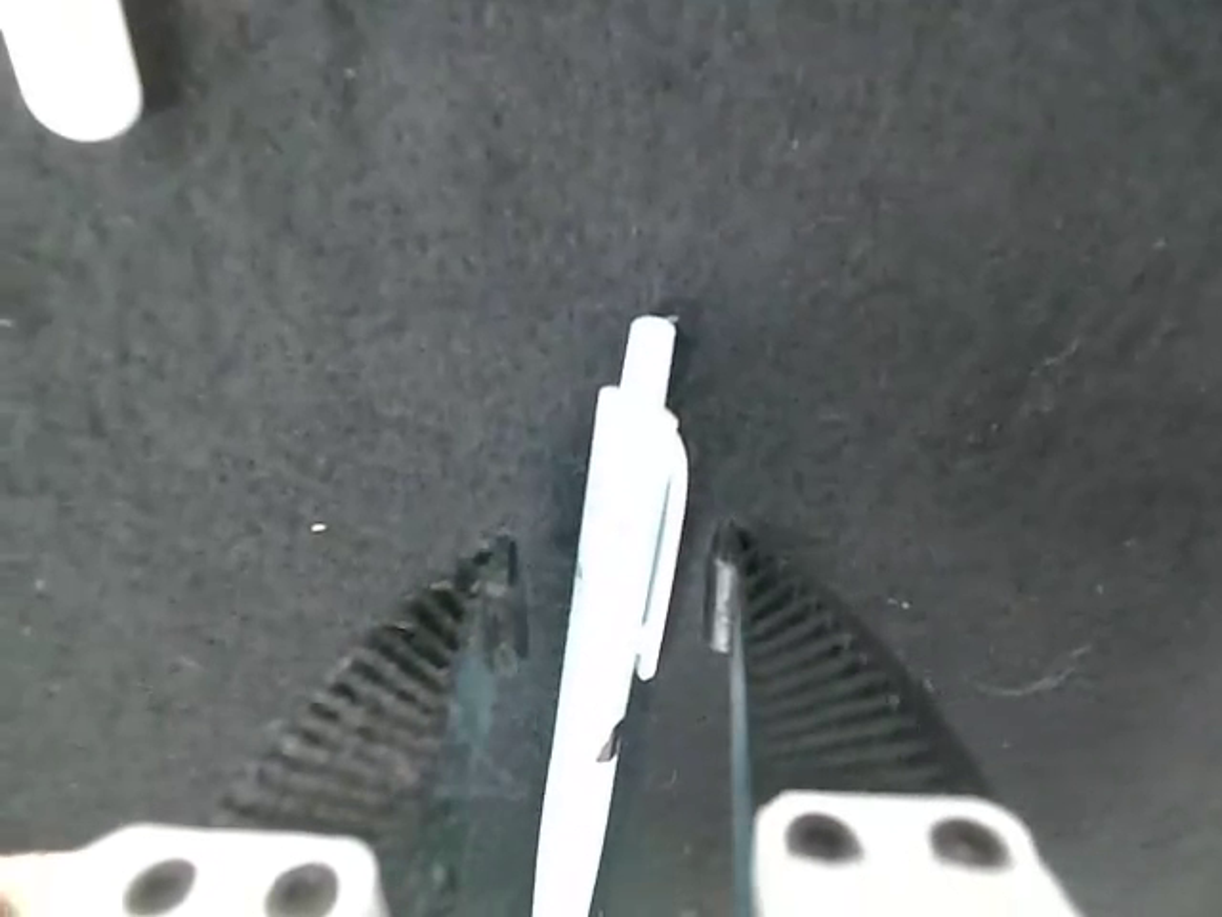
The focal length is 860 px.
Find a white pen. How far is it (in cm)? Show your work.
Location: (621, 554)
Edge pixels: (570, 612), (663, 624)
Size in the image = sqrt((663 - 570)^2 + (624 - 612)^2) = 94 px
Physical size: about 1.5 cm
Depth = focal length * physical size / size in the image = 860 * 1.5 / 94 = 13.7 cm
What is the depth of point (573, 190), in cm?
10.8
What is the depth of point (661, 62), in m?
0.101
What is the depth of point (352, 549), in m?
0.134
